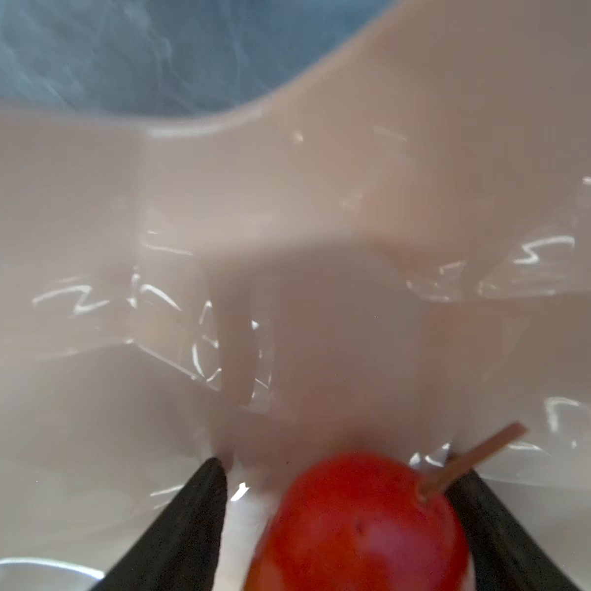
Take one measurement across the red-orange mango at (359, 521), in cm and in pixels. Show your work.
Physical size ≈ 4.6 cm
Edge pixels: (270, 521), (459, 521)
Size in pixels = 459 - 270 = 189 px
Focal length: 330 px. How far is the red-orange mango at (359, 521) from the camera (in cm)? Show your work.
Distance from the camera = focal length × physical size / size in pixels = 330 × 4.6 / 189 = 8.0 cm
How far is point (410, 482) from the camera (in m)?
0.08
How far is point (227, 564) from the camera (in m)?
0.10
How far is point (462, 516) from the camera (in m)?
0.08
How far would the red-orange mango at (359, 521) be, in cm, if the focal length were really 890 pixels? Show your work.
Distance from the camera = focal length × physical size / size in pixels = 890 × 4.6 / 189 = 21.7 cm
